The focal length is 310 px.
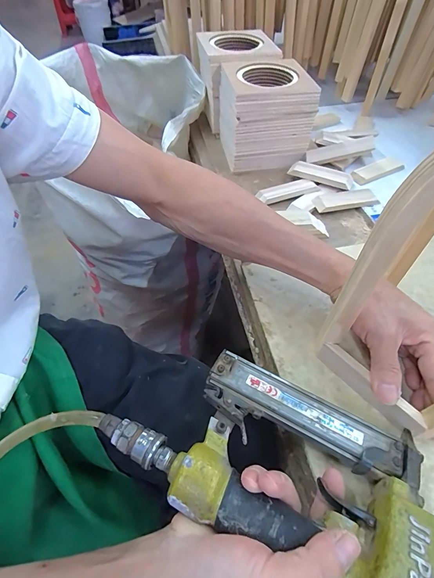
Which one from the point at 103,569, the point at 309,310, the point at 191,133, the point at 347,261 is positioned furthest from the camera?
the point at 191,133

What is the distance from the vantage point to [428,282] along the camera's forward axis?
0.364 metres

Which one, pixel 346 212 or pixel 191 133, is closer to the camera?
pixel 346 212

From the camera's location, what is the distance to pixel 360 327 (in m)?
0.259

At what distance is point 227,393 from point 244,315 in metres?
0.141

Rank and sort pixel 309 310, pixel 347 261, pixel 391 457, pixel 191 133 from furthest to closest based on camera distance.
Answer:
pixel 191 133 > pixel 309 310 > pixel 347 261 > pixel 391 457

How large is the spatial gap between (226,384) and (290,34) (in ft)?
2.721

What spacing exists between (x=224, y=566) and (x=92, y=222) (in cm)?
54.5

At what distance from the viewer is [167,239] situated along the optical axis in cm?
57.7

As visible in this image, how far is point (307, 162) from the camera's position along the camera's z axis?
0.495 metres

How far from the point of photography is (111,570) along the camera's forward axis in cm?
18.4

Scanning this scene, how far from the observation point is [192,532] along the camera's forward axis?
19.3cm

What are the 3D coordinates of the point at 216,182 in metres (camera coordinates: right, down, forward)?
(-0.001, -0.106, 0.305)

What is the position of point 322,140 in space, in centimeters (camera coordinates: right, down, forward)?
(17.5, -24.6, 50.7)

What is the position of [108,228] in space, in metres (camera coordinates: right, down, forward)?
(-0.193, -0.108, 0.545)

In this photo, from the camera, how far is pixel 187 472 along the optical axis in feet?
0.651

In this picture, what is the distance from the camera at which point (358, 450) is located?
0.772 ft

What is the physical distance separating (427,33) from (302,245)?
0.744 m

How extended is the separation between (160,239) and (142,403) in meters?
0.346

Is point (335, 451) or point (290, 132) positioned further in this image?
point (290, 132)

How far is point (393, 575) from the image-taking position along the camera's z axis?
0.173m

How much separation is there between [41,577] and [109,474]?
129 millimetres

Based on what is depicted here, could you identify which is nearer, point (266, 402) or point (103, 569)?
point (103, 569)
